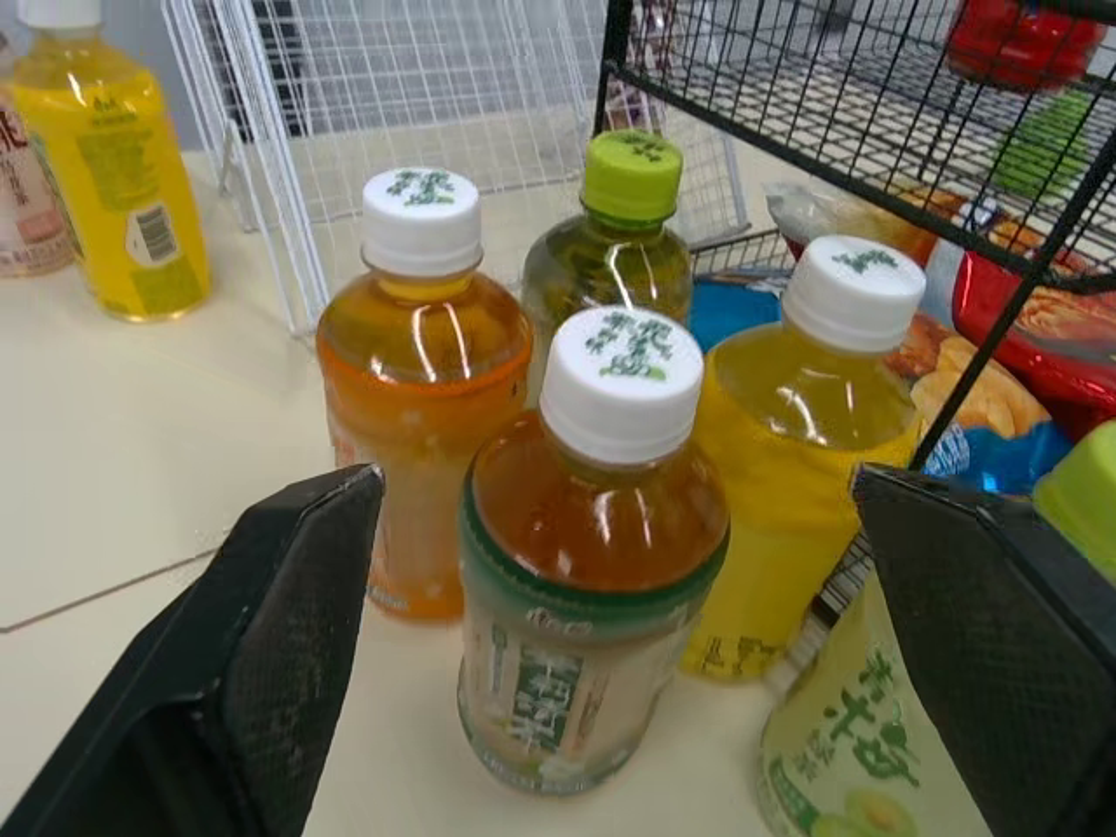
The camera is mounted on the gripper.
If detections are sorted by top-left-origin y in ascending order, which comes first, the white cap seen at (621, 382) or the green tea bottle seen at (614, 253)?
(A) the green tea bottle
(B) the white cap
(A) the green tea bottle
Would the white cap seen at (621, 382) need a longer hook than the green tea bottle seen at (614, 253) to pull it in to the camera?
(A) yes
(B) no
(B) no
